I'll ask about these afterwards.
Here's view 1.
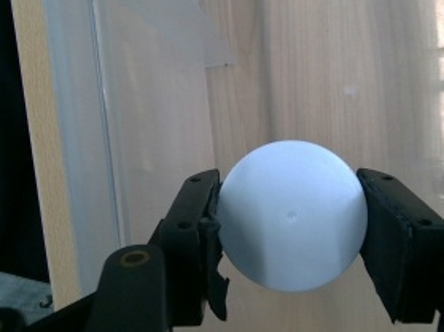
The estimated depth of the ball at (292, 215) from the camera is 8.6 cm.
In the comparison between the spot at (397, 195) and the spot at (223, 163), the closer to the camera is the spot at (397, 195).
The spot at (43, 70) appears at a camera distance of 19.2 cm.
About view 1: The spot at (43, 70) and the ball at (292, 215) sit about 16.5 cm from each other.
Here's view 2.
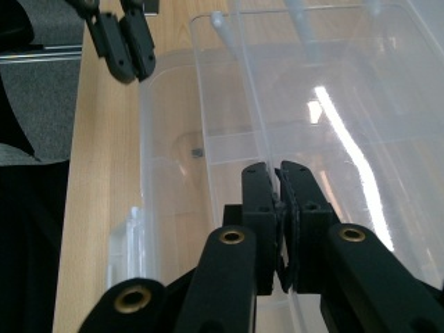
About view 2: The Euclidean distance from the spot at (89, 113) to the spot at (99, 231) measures 14.1 cm.
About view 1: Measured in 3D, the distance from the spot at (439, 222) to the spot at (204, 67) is 13.4 cm.
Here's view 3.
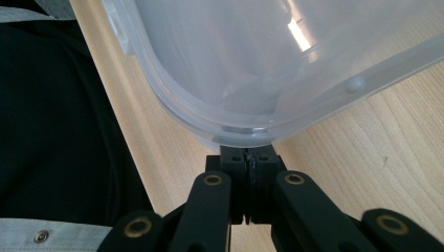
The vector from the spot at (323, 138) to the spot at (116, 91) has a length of 22.2 cm.
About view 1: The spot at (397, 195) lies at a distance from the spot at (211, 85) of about 11.5 cm.
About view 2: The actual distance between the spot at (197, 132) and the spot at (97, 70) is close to 15.7 cm.
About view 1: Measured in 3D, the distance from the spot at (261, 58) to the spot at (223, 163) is 5.5 cm.
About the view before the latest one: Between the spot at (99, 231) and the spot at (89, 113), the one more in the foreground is the spot at (99, 231).
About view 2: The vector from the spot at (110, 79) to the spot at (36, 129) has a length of 93.0 cm.
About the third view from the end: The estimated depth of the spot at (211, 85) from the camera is 17.4 cm.
